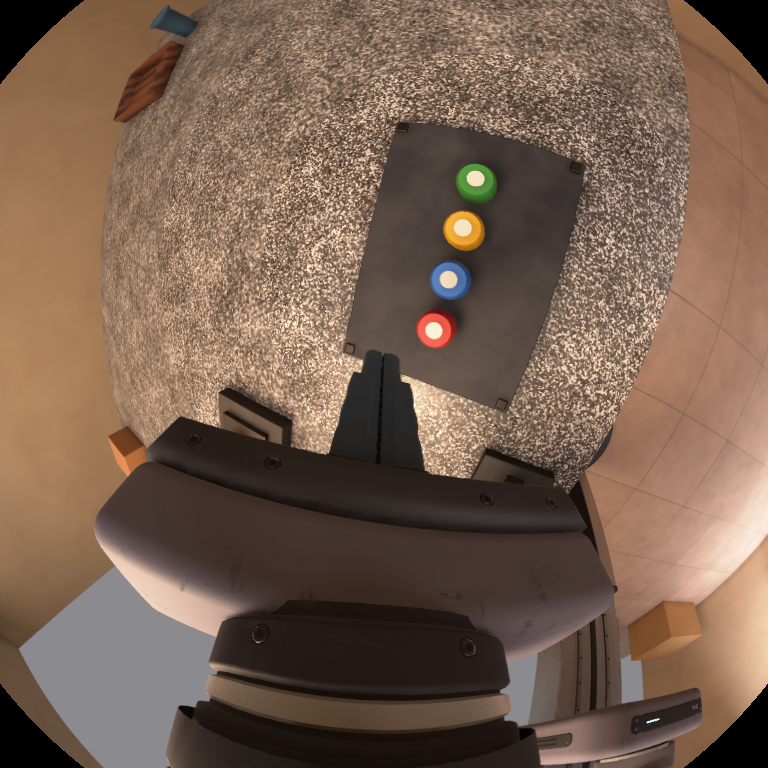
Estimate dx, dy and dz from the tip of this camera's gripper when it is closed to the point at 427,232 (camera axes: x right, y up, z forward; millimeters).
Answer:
(46, 139, 55)

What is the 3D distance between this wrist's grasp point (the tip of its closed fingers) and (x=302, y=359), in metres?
0.22

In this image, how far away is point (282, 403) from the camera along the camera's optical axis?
17.31 inches

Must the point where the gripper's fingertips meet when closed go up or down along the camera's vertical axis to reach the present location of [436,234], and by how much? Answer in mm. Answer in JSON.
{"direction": "up", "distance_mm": 136}

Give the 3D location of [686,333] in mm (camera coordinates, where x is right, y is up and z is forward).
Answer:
(1280, 214, 754)

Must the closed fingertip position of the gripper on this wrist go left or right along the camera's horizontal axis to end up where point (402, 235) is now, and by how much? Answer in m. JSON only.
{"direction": "right", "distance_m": 0.022}

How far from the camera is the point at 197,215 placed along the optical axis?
384mm

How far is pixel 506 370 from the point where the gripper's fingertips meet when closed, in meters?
0.15

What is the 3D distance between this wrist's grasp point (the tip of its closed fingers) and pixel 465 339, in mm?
122

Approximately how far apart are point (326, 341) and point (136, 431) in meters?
0.94

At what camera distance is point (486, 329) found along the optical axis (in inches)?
10.88

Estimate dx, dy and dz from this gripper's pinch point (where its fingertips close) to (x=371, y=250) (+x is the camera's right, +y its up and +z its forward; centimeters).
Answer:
(-1.0, 13.0, 8.1)

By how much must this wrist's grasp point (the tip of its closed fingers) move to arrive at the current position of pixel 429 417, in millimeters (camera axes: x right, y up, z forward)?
(59, -53, 150)

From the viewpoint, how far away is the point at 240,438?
2.92 inches

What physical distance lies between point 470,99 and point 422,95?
5.6cm

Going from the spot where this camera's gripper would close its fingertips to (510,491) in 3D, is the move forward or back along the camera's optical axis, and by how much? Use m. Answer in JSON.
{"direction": "back", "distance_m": 0.129}

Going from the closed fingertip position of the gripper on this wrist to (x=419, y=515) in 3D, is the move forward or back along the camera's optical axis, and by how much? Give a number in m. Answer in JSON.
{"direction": "back", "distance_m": 0.143}

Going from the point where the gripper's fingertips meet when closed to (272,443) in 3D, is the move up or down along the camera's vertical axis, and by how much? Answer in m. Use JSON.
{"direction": "down", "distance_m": 0.028}

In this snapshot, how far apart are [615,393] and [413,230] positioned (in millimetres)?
288

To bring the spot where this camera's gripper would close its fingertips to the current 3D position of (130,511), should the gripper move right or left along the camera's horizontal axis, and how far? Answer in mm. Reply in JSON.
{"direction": "left", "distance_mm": 50}
